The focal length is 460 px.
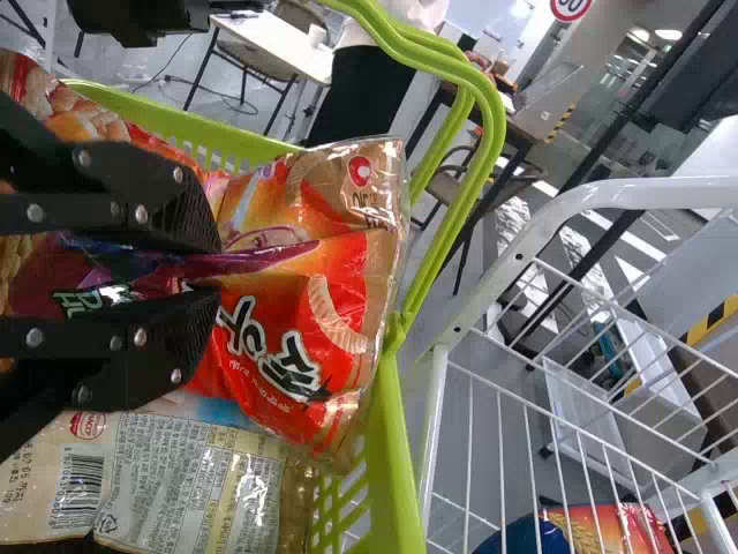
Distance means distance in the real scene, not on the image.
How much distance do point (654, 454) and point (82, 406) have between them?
2.137 metres

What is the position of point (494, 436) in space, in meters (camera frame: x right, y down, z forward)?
(0.479, 0.651, 1.811)

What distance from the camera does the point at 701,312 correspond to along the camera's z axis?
190.3 cm

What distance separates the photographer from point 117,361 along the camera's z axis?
121mm

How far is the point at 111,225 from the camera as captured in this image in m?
0.118

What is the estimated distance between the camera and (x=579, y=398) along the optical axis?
1998 millimetres

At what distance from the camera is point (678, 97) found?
1.644 m

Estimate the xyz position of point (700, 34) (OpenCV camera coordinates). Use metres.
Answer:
(1.150, -0.849, 1.590)

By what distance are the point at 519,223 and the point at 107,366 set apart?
13.163 feet

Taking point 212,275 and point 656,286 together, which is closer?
point 212,275

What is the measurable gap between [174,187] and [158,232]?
17 millimetres

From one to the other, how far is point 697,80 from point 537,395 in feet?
4.581

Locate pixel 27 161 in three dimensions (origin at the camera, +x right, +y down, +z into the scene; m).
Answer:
(-0.080, -0.026, 0.103)

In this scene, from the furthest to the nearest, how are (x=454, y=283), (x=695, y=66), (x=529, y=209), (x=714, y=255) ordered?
(x=529, y=209), (x=454, y=283), (x=714, y=255), (x=695, y=66)

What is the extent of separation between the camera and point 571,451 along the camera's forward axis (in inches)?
69.55

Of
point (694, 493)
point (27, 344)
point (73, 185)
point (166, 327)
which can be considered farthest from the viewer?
point (694, 493)

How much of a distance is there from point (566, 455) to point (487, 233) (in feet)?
6.127

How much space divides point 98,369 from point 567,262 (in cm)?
388.4

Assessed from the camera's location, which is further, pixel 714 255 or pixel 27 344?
pixel 714 255

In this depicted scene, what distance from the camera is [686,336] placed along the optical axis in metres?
1.932

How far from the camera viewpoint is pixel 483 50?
6.309 feet

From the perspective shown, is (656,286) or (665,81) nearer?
(665,81)

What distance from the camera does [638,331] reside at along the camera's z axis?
6.091 ft
